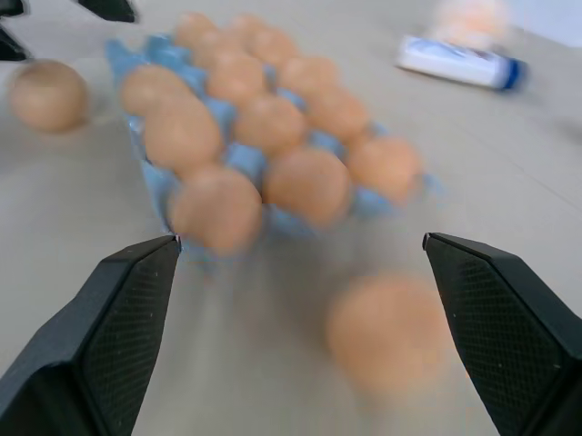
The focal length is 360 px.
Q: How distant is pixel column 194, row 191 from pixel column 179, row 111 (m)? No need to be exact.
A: 0.06 metres
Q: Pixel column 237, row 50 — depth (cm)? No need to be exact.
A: 24 centimetres
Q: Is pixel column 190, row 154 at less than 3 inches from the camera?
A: No
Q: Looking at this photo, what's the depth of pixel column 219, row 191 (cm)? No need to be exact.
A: 15 centimetres
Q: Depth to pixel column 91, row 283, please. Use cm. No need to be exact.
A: 7 centimetres
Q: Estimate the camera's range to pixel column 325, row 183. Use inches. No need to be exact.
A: 6 inches
